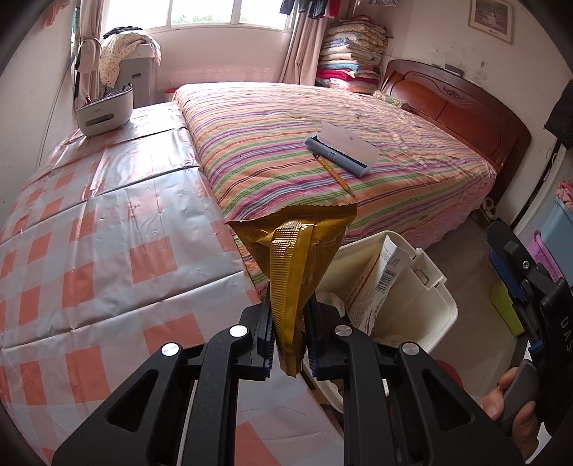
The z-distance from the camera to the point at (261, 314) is 8.9 cm.
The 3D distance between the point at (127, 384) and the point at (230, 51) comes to 288.6 cm.
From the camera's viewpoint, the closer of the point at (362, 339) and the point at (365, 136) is the point at (362, 339).
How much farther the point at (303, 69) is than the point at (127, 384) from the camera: 208.9 cm.
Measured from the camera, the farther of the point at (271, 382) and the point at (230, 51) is the point at (230, 51).
